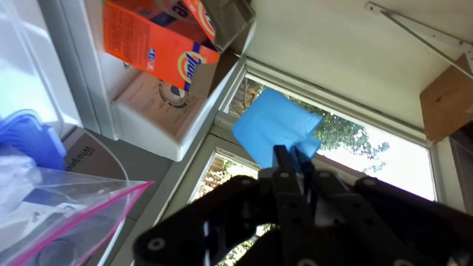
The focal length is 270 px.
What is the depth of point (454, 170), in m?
1.027
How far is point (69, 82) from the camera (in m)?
0.551
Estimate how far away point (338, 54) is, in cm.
111.8
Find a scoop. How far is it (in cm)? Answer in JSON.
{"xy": [273, 123], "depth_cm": 17.9}
